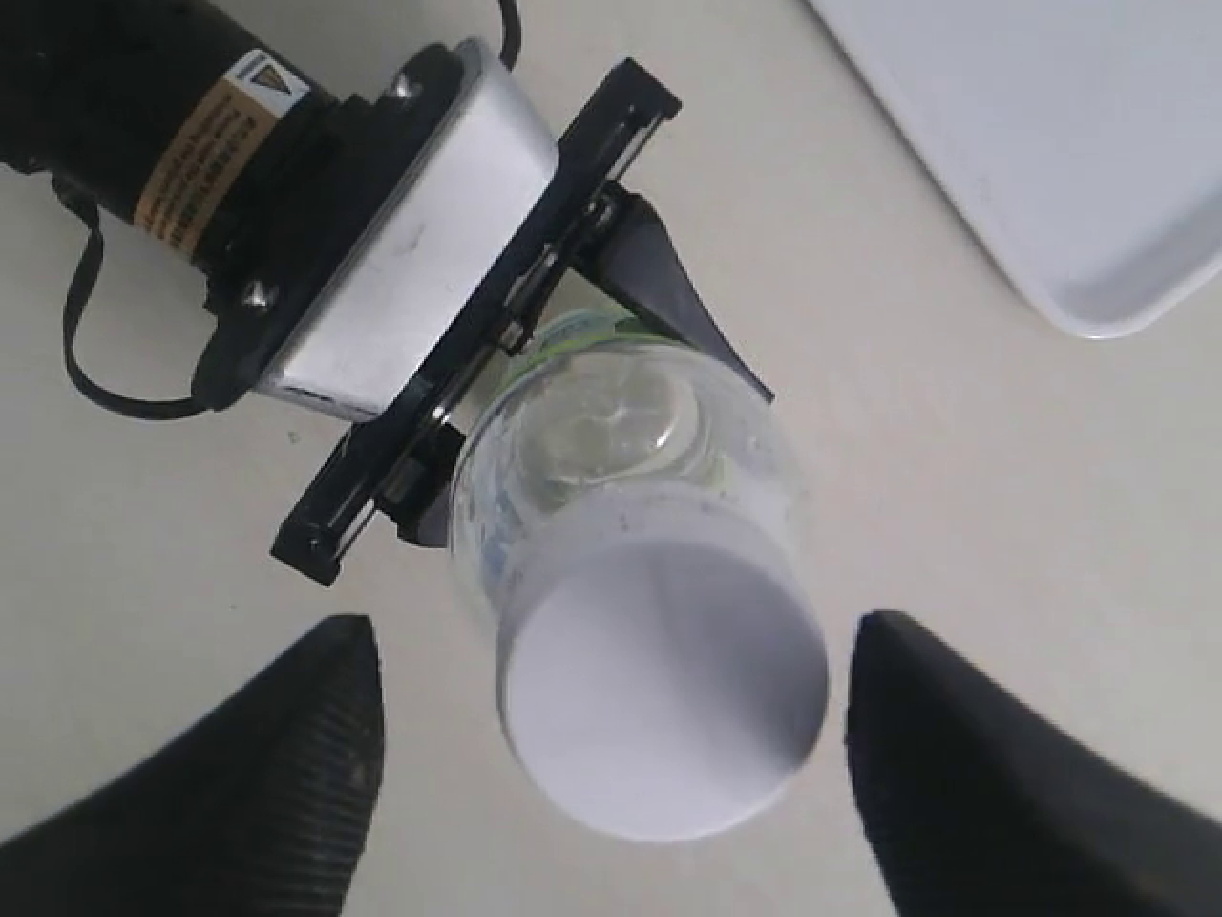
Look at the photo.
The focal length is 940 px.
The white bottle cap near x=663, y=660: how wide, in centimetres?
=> 3.8cm
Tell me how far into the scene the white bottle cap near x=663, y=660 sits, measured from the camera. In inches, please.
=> 4.4in
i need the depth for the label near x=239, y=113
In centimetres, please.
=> 22.9cm
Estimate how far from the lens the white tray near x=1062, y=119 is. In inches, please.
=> 14.0in
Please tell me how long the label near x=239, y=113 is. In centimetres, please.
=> 5.4cm
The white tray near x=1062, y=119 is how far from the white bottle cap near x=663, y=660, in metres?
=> 0.327m
